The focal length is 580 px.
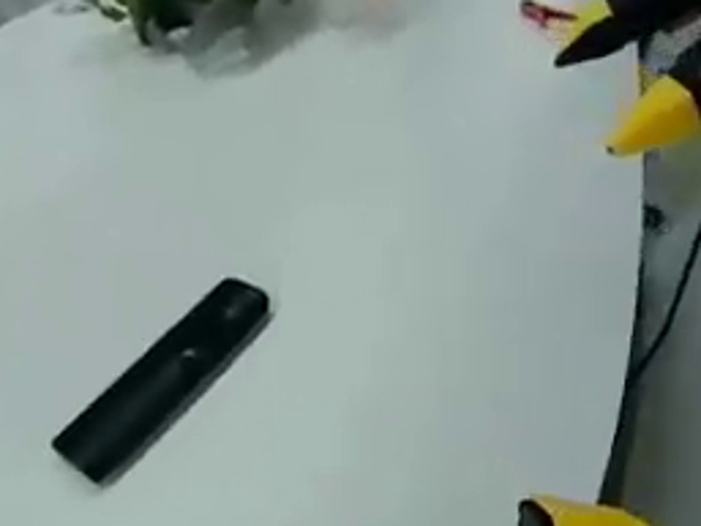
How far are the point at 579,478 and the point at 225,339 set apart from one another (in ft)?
0.681

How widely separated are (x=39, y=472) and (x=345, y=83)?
0.472 meters

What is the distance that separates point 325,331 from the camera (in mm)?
337

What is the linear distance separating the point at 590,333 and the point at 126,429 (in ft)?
0.874

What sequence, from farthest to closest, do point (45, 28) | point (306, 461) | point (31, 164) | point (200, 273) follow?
point (45, 28) > point (31, 164) > point (200, 273) > point (306, 461)

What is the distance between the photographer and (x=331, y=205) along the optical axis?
16.78 inches

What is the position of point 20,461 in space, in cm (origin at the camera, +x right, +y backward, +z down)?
(-17.3, -26.3, 11.4)

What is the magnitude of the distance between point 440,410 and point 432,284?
0.092 metres

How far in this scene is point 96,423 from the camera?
27.1 centimetres

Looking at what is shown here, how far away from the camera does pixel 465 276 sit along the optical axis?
1.198 ft

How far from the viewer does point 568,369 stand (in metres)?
0.308

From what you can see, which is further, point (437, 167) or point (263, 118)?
point (263, 118)

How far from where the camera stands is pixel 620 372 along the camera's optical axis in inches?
11.93

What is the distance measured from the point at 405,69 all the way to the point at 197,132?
0.241 meters

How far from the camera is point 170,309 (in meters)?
0.351

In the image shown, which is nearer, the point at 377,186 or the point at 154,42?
the point at 377,186

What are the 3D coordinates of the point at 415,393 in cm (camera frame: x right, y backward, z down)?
(3.7, -30.2, 6.9)

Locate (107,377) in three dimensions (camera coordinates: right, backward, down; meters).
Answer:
(-0.138, -0.309, 0.069)

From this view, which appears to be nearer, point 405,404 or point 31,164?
point 405,404

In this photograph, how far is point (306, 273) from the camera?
0.373m

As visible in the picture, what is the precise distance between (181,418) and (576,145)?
1.286ft

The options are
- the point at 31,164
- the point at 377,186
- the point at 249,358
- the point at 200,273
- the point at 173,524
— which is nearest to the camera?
the point at 173,524

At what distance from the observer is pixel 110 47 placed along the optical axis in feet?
2.456
